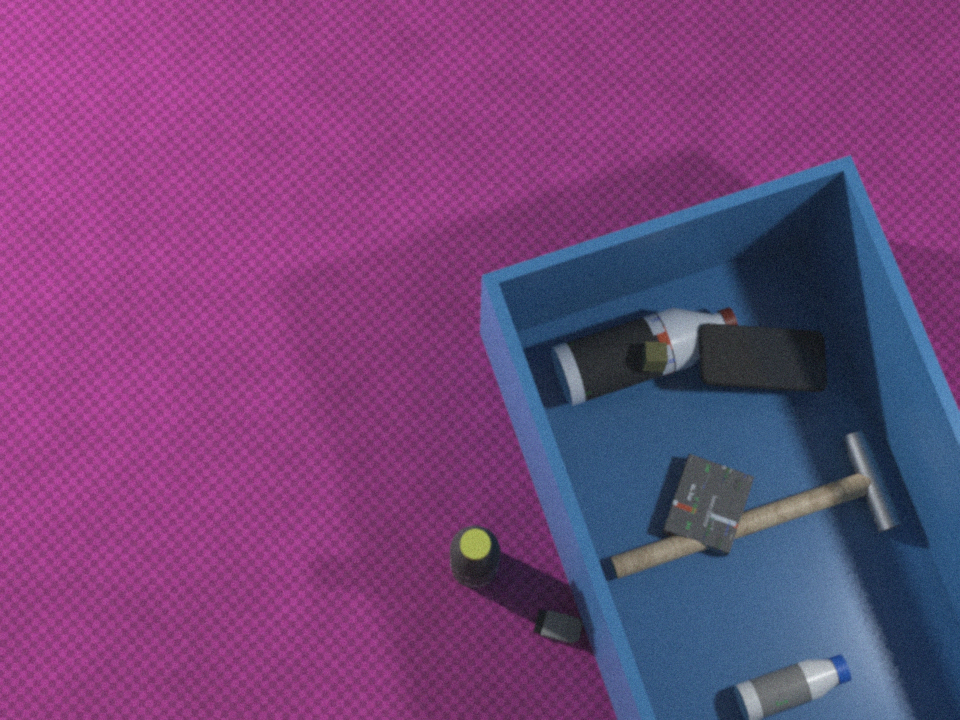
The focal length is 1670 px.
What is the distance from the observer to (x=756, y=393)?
1872 millimetres

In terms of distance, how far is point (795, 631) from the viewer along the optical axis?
180.7 centimetres

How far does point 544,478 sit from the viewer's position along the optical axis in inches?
67.68

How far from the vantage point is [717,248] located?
1.83 m

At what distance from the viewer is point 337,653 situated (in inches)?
70.87

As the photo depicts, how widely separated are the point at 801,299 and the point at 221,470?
2.235ft

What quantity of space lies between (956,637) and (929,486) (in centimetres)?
17.7

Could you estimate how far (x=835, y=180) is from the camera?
1.73m

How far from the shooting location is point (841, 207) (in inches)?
68.97

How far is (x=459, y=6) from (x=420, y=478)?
572mm

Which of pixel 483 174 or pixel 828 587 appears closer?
pixel 828 587

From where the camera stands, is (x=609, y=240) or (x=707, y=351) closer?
(x=609, y=240)

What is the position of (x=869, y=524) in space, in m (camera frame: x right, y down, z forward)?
(0.428, 0.181, 1.837)

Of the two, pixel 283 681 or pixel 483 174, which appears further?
pixel 483 174

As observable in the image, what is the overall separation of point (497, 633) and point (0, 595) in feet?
1.77

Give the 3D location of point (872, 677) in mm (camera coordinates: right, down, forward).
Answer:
(422, 341, 1796)

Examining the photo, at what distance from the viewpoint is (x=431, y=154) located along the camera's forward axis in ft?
6.38
